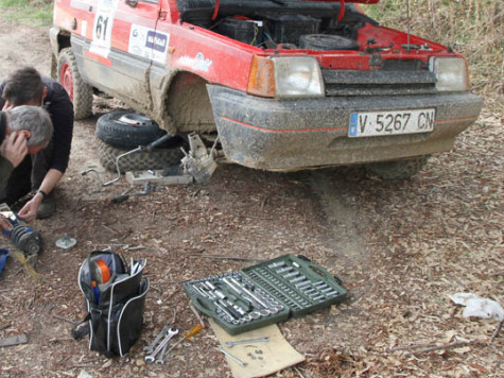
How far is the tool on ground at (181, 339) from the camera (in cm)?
266.2
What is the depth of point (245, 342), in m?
2.606
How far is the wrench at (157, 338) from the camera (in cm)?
260.9
